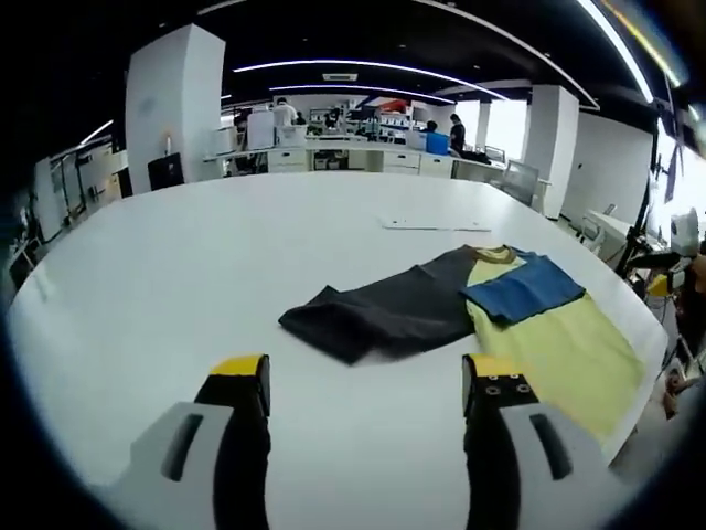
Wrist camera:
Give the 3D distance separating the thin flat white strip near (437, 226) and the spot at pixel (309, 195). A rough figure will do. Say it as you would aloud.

three hundred eighty-eight millimetres

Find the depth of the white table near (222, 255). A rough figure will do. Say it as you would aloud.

three hundred ninety-seven millimetres

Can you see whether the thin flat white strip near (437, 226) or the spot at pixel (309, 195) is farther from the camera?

the spot at pixel (309, 195)

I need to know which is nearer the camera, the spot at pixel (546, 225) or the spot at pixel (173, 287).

the spot at pixel (173, 287)

